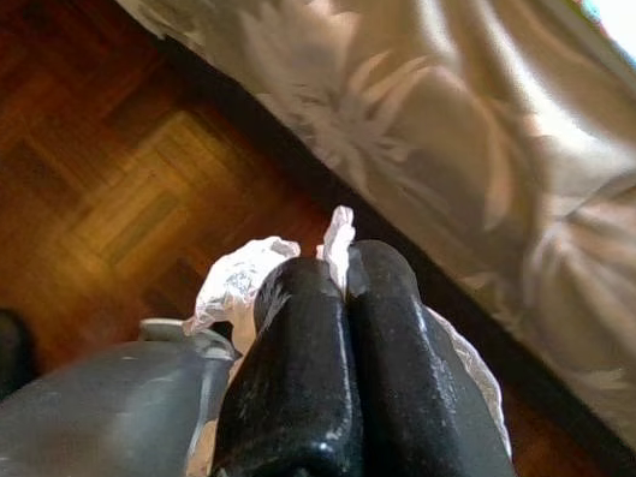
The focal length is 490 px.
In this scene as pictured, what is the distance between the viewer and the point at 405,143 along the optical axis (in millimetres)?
363

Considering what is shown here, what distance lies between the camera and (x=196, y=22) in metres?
0.452

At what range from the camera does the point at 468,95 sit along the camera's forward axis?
0.301 metres

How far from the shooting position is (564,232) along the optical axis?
33.1 centimetres

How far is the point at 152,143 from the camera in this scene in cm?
68.0

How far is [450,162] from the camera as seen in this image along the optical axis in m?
0.346

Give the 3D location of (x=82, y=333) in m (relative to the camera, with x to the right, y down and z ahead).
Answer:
(-0.325, 0.131, 0.672)

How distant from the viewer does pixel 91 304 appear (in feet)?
2.210

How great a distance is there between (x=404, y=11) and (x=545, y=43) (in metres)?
0.084

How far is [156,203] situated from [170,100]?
0.482 feet

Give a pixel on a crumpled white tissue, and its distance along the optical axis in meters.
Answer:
(233, 287), 0.123 meters

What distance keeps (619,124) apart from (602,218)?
65mm

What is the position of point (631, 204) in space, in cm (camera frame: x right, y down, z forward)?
(19.4, -2.1, 29.2)

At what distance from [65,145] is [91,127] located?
0.044 meters

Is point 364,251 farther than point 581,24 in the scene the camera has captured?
No

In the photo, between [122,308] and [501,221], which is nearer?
[501,221]

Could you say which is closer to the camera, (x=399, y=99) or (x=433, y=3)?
(x=433, y=3)

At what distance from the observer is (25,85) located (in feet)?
2.205
